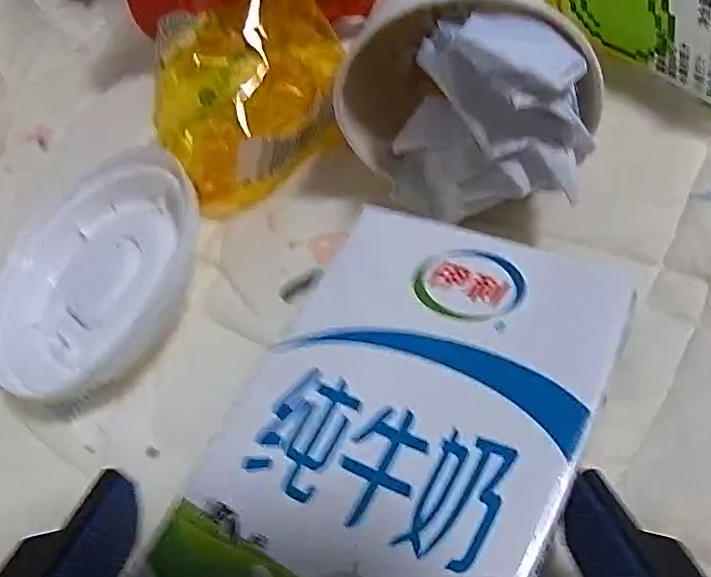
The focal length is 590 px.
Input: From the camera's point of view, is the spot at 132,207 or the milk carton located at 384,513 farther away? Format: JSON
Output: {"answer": "spot at 132,207"}
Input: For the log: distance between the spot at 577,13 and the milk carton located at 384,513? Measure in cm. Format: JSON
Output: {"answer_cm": 19.6}
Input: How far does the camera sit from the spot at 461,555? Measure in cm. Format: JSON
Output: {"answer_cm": 8.5}
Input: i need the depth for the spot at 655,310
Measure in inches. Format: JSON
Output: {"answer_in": 5.7}
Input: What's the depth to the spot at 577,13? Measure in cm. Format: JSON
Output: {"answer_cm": 19.9}
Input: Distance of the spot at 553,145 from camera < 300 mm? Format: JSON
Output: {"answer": true}
